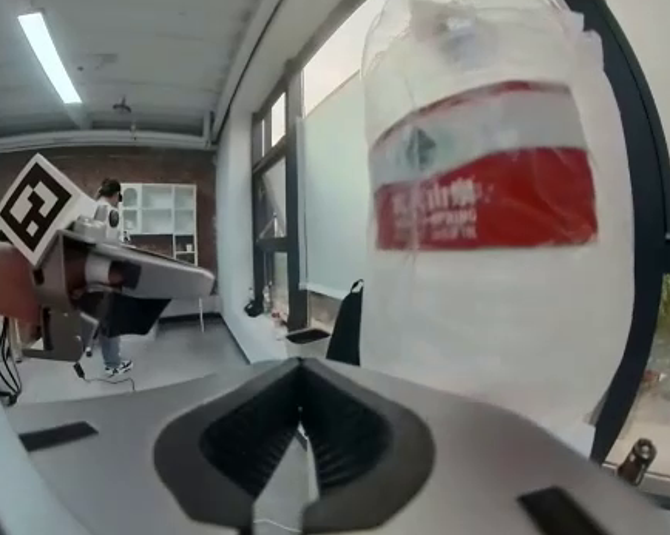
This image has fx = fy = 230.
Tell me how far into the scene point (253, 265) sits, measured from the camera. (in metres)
2.417 m
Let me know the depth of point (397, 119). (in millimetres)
154 mm
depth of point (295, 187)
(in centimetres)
160.2 cm
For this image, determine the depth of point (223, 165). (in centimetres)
248.3 cm
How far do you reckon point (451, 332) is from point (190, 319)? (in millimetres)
3602 mm
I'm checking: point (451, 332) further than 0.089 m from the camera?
yes
